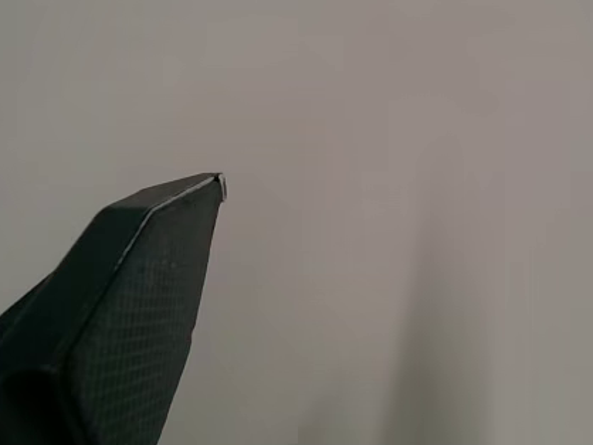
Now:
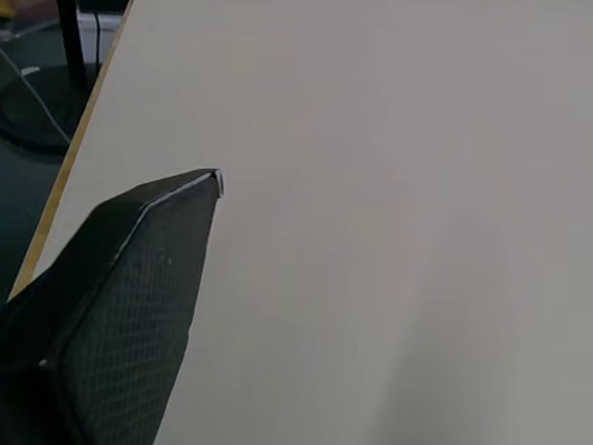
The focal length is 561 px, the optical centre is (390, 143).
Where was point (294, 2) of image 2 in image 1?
out of view
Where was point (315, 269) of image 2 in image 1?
hidden
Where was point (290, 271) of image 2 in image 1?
hidden
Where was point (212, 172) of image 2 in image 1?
on the gripper
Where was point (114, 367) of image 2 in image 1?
on the gripper
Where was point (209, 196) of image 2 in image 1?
on the gripper
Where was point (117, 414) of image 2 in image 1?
on the gripper
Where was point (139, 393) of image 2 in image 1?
on the gripper
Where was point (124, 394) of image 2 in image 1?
on the gripper
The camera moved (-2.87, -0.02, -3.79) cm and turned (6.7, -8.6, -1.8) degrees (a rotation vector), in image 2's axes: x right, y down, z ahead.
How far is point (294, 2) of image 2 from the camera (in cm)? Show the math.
In image 1: out of view, so can't triangulate
Estimated depth ≈ 36.3 cm
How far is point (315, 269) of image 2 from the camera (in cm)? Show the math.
In image 1: hidden, so can't triangulate
Estimated depth ≈ 18.5 cm
